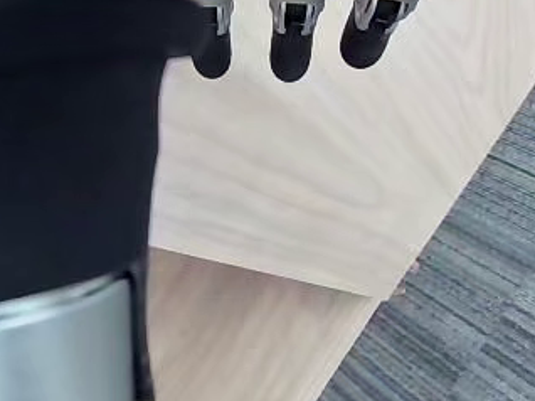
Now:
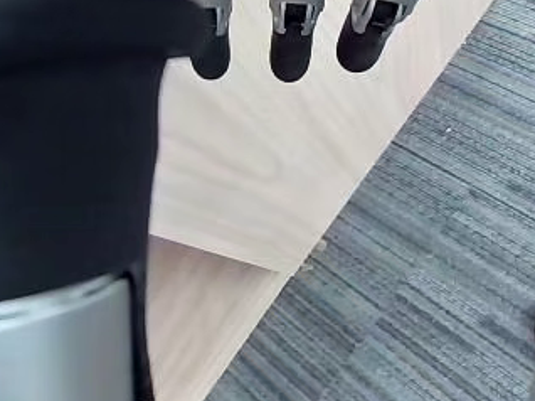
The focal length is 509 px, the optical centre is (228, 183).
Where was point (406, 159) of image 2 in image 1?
[503, 172]
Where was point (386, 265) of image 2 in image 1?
[487, 286]
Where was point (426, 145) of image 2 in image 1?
[525, 156]
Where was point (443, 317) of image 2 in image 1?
out of view
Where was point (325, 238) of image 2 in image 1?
[419, 259]
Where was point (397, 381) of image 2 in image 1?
out of view
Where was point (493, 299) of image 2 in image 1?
out of view
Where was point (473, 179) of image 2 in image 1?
out of view
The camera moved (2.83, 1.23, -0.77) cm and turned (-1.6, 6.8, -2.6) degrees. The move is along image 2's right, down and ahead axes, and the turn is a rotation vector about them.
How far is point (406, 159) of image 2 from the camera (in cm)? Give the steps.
Same point in image 1: (503, 172)
Lens distortion: small
Corrected for the turn = (503, 172) rotated by (1.6, -6.8, 2.6) degrees = (430, 169)
Shift in x = 430 − 406 = 24 px
Pixels from centre = 430 − 228 = 202 px
Depth = (focal length × move right − pixels from centre × move ahead) ÷ shift = (509 × 2.83 − 202 × (-0.77)) ÷ 24 = (1440.47 − (-155.54)) ÷ 24 = 1596.01 ÷ 24 = 66.5 cm
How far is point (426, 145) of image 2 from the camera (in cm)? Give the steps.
Same point in image 1: (525, 156)
Lens distortion: small
Corrected for the turn = (525, 156) rotated by (1.6, -6.8, 2.6) degrees = (450, 155)
Shift in x = 450 − 426 = 24 px
Pixels from centre = 450 − 228 = 222 px
Depth = (focal length × move right − pixels from centre × move ahead) ÷ shift = (509 × 2.83 − 222 × (-0.77)) ÷ 24 = (1440.47 − (-170.94)) ÷ 24 = 1611.41 ÷ 24 = 67.1 cm
